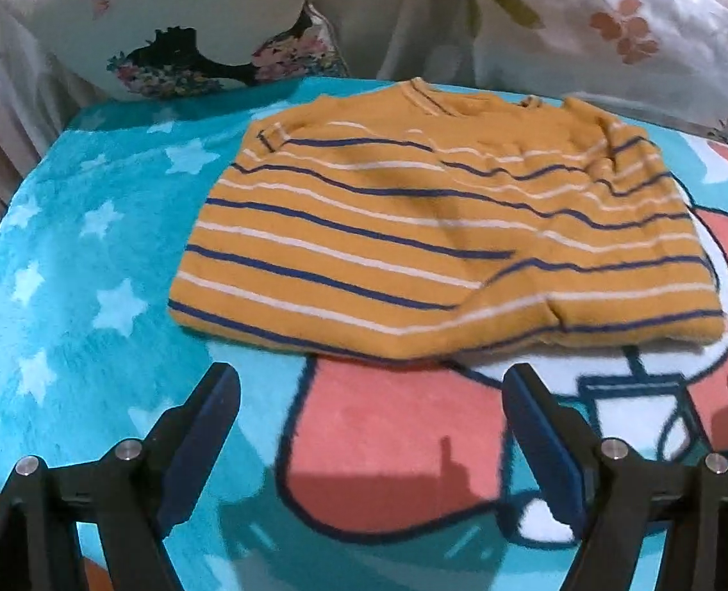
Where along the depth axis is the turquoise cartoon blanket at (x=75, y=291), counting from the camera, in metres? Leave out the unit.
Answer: 0.288
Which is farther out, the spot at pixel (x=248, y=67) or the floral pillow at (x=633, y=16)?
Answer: spot at pixel (x=248, y=67)
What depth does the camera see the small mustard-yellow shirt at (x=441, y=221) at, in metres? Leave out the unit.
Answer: 0.256
